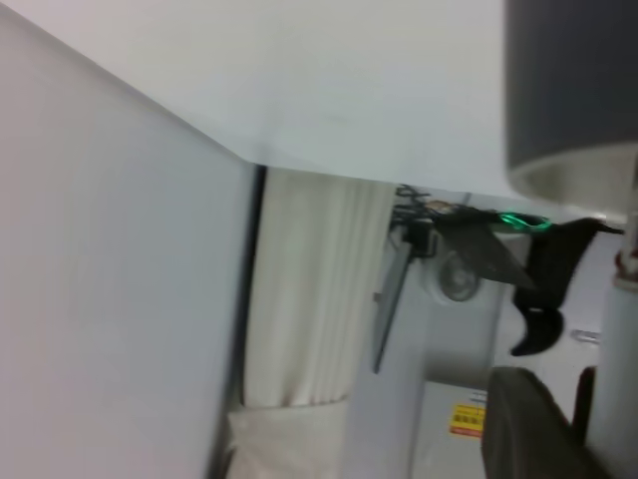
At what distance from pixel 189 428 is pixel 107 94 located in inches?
18.09

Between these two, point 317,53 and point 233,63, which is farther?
point 233,63

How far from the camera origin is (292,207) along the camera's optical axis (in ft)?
2.668

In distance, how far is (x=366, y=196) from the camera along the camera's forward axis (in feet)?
2.769

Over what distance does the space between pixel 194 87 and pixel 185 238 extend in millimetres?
234

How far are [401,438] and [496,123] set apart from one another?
3643mm

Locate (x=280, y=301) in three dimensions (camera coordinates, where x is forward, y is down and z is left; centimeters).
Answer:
(82.4, 7.7, 4.5)

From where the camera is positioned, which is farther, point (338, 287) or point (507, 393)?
point (338, 287)

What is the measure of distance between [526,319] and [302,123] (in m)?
2.786

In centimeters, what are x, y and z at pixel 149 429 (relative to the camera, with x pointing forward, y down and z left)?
(63.4, 19.2, 17.1)

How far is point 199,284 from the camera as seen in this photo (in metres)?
0.694

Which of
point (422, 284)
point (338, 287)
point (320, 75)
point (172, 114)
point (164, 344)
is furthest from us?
point (422, 284)

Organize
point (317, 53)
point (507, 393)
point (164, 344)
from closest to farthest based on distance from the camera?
point (507, 393) < point (317, 53) < point (164, 344)

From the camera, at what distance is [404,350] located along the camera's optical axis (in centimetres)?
378.4

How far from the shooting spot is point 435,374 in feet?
12.360

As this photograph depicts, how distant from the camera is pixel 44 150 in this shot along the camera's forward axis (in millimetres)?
388

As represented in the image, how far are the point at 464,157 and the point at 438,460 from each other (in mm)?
3566

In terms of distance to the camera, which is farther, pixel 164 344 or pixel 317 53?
pixel 164 344

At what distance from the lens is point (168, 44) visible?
0.344 metres

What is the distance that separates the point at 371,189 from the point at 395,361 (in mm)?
3078

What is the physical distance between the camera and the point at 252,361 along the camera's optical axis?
33.16 inches

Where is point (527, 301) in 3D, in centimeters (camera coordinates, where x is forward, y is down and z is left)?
(302.4, 28.2, -106.0)

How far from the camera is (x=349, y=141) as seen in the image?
1.772 feet
